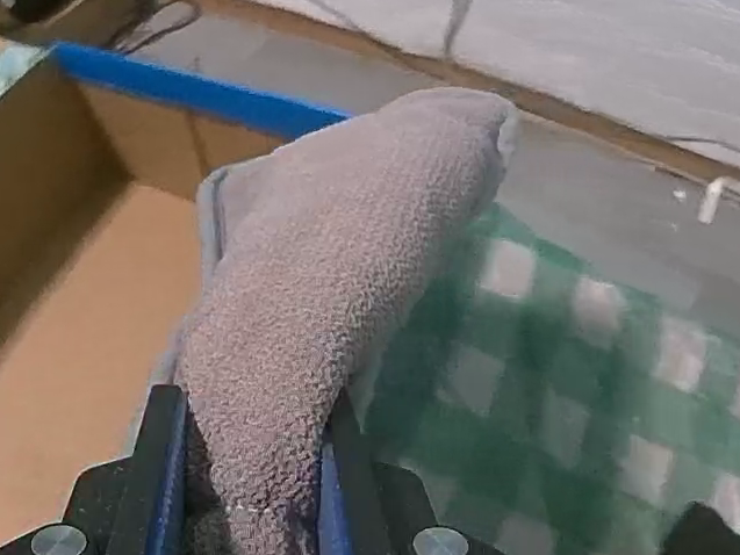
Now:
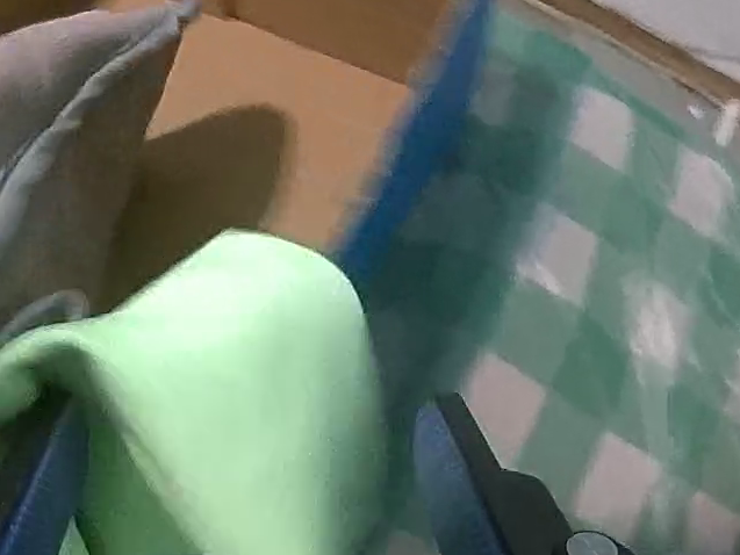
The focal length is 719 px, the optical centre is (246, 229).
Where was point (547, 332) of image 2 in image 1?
[455, 441]
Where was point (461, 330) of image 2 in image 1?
[385, 447]
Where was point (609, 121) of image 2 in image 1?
[515, 265]
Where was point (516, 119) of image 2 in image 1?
[439, 273]
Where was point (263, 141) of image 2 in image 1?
hidden
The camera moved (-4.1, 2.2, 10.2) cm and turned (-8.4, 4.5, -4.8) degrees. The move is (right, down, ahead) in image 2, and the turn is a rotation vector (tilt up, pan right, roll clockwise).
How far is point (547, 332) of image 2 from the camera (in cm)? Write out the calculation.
In image 1: (455, 441)
Lens distortion: too large to triangulate
Estimated depth ≈ 24.5 cm
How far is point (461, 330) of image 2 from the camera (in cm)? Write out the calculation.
In image 1: (385, 447)
Lens distortion: too large to triangulate
Estimated depth ≈ 24.3 cm
